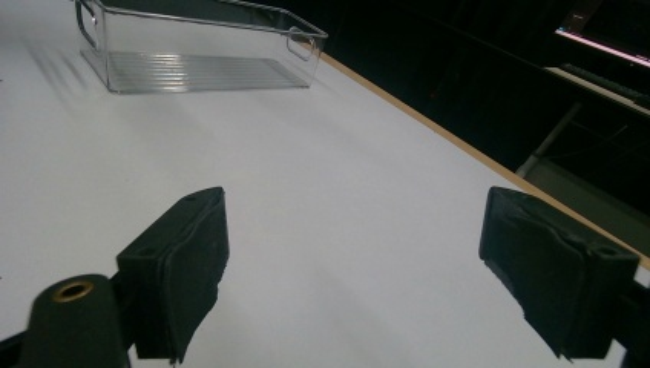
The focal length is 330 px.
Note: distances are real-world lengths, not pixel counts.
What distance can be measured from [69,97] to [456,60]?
1456 millimetres

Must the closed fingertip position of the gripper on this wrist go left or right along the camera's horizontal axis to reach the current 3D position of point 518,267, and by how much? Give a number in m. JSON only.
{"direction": "right", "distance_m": 0.040}

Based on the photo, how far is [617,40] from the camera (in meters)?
1.26

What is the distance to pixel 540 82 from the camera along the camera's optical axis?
0.99 meters

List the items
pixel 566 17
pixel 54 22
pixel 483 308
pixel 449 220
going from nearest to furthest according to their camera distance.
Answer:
pixel 483 308, pixel 449 220, pixel 54 22, pixel 566 17

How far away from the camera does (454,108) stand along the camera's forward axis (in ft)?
5.66

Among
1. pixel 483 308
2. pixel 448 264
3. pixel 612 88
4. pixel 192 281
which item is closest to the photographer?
pixel 192 281

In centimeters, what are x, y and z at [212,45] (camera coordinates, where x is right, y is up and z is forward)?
(-11.5, 14.3, 34.2)

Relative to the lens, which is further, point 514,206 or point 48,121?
point 48,121

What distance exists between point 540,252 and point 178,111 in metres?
0.31

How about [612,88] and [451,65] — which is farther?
[451,65]

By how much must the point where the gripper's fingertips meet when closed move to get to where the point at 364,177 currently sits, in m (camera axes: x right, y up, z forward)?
(0.030, 0.013, 0.210)

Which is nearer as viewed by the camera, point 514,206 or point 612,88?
point 514,206

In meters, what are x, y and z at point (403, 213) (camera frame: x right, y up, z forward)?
(0.070, -0.027, 0.295)

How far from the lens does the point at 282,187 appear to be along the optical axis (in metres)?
0.27

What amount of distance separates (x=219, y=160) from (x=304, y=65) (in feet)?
0.75

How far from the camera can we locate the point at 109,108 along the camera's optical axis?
0.28m

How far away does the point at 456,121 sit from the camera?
6.134ft

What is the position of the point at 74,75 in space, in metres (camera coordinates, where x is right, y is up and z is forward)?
(-0.229, 0.099, 0.303)

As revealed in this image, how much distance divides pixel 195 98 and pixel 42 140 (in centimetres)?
14.0

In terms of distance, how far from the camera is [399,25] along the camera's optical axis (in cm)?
148.3

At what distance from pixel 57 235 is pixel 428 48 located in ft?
5.08

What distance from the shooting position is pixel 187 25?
1.003 ft

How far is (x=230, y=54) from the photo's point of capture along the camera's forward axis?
1.218 ft

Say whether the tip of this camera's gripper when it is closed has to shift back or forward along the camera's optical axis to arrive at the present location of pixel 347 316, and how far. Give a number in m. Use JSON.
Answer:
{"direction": "forward", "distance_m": 0.081}

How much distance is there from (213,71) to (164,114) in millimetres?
106

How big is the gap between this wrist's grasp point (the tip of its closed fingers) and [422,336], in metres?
0.13
